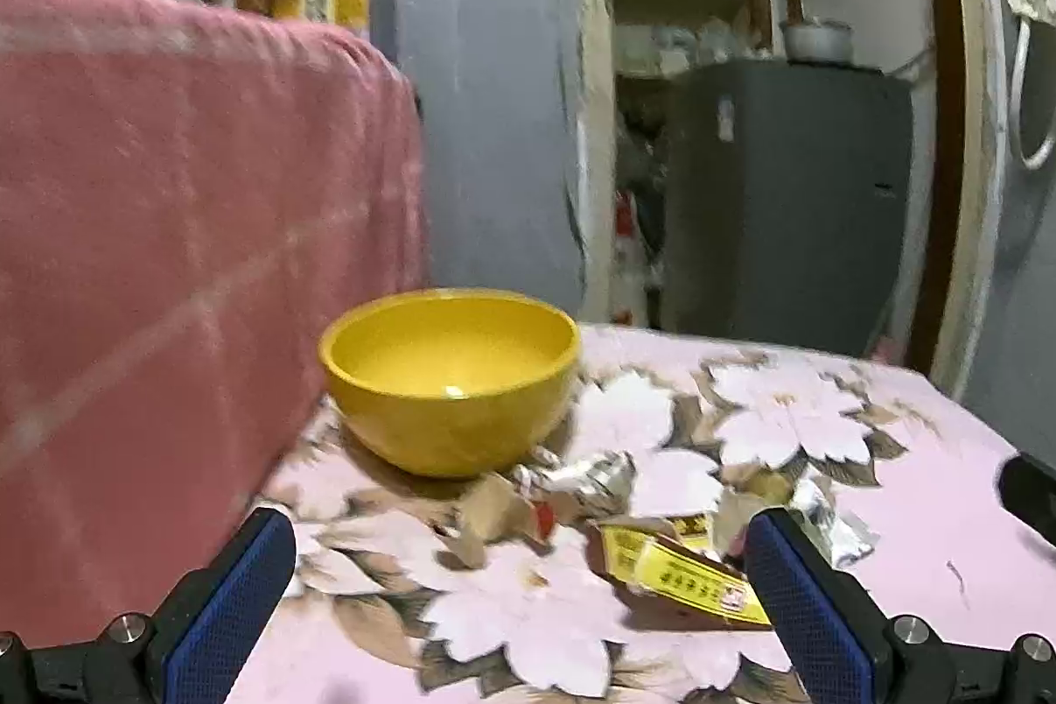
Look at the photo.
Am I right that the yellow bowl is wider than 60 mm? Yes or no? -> yes
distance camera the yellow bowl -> 340 mm
